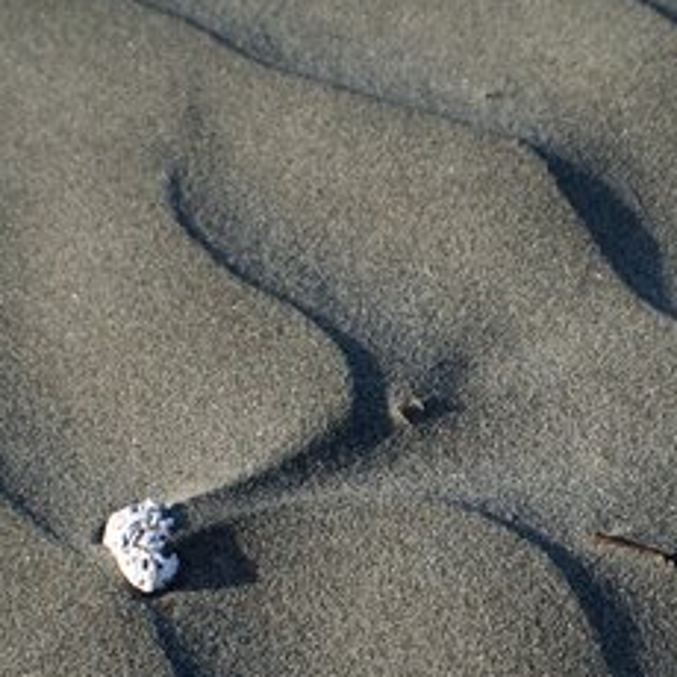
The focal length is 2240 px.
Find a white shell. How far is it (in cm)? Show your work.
Location: (142, 546)
Opposite edges: (133, 504), (154, 590)
Size in the image = sqrt((154 - 133)**2 + (590 - 504)**2) = 89 px
True size ~ 3.3 cm
Distance = focal length * true size / size in the image = 2240 * 3.3 / 89 = 83.1 cm
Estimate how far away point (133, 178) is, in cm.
100.6
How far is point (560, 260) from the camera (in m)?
0.97
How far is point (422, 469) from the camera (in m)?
0.88
